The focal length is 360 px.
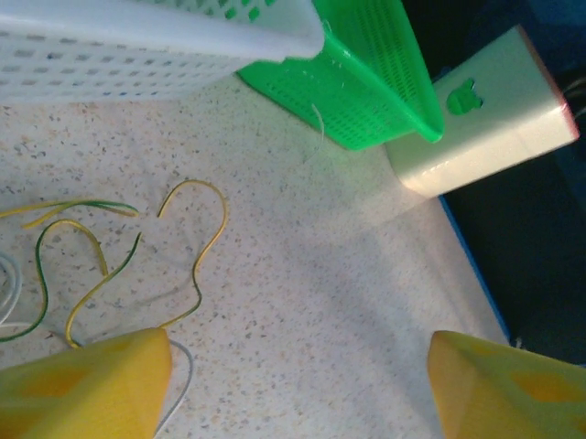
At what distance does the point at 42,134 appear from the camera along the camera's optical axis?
0.18 m

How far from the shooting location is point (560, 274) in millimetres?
565

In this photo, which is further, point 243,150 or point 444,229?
point 444,229

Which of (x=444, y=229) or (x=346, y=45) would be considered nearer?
(x=346, y=45)

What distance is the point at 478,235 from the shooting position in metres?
0.63

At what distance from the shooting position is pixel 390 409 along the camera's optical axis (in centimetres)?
29.2

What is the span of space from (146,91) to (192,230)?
0.09m

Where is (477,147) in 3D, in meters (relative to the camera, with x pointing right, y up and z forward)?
(0.229, 0.088, 0.439)

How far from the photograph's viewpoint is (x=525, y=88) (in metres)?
0.39

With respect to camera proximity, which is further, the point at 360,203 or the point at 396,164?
the point at 396,164

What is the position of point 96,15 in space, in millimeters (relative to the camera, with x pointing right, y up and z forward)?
(-55, 57, 99)

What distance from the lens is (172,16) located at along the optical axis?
12.2 centimetres

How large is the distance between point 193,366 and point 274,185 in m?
0.16

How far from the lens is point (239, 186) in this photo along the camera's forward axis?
268 millimetres

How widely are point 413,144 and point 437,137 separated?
12.5cm

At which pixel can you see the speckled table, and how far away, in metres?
(320, 275), 0.295 metres

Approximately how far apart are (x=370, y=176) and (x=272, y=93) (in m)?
0.17

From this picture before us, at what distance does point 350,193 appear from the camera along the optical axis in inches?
15.26
